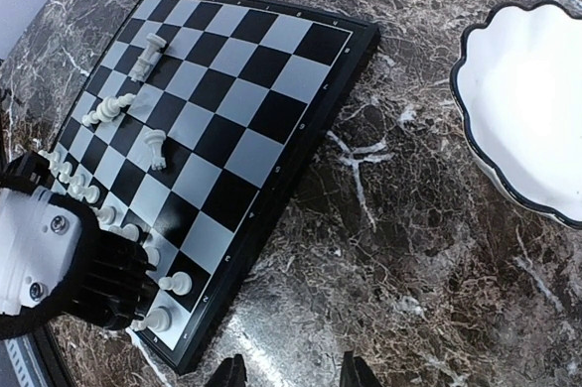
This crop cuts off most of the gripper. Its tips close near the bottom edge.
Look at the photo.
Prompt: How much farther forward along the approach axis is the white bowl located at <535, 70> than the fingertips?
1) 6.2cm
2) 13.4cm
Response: 2

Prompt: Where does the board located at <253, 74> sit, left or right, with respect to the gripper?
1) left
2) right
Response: 1

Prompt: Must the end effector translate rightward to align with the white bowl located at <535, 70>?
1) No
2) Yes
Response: 2

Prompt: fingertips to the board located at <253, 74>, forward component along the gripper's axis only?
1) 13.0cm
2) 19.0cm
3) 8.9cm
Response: 2

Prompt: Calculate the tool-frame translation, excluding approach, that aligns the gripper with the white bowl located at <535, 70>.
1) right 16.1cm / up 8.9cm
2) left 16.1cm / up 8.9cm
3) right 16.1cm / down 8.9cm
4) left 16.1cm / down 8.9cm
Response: 1

